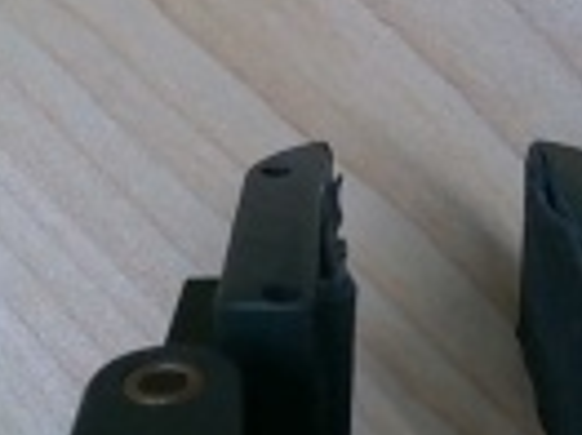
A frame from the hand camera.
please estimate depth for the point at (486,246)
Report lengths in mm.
119
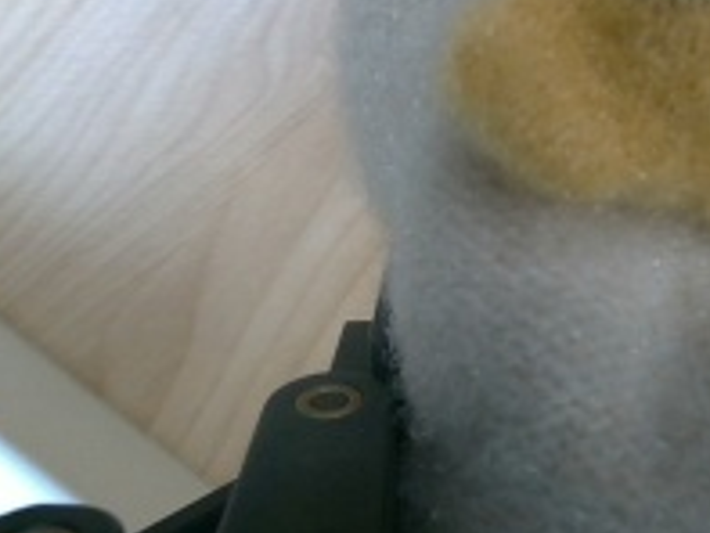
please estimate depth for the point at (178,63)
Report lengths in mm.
246
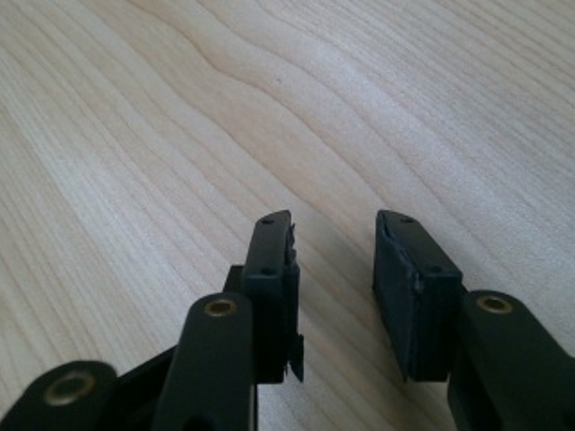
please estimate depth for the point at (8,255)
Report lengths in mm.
137
